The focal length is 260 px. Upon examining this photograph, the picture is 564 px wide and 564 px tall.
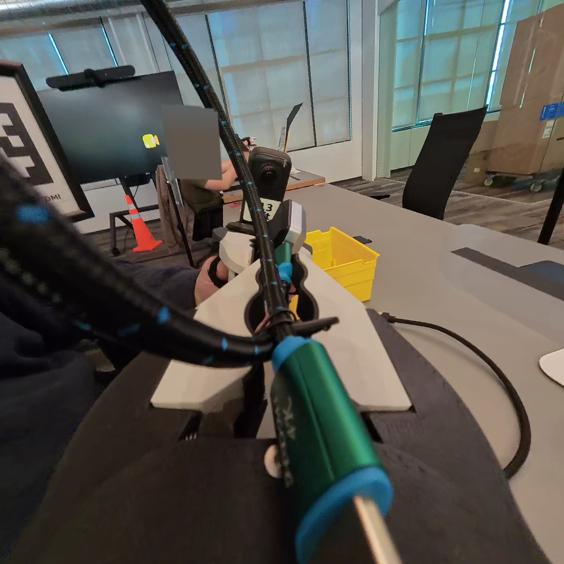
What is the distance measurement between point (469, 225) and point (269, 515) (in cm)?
95.6

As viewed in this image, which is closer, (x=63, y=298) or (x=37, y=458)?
(x=63, y=298)

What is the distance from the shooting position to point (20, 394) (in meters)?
0.223

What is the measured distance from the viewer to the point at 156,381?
0.068 metres

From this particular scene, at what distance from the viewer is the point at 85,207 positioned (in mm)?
636

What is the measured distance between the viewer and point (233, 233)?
239mm

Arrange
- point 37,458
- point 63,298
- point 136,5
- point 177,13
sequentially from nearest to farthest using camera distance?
point 63,298, point 37,458, point 136,5, point 177,13

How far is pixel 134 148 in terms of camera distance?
124.81 inches

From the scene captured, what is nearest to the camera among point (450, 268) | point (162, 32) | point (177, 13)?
point (162, 32)

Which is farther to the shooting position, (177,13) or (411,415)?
(177,13)

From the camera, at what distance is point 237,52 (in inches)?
163.95

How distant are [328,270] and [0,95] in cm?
71.5

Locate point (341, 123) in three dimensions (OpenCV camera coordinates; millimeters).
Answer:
(1125, -3017, 4940)

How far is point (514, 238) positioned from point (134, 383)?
2.884 feet

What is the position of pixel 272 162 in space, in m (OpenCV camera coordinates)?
(-0.011, -0.121, 0.262)

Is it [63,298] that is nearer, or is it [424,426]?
[63,298]

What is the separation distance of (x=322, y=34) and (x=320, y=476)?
234.57 inches

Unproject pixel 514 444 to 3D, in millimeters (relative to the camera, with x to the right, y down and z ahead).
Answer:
(241, 169, 266)

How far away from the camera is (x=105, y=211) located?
13.512 ft

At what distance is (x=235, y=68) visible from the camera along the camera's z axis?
4.244 m

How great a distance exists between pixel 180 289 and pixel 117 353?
0.221 meters

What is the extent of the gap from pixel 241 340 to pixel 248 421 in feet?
0.877

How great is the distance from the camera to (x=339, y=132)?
16.421 ft
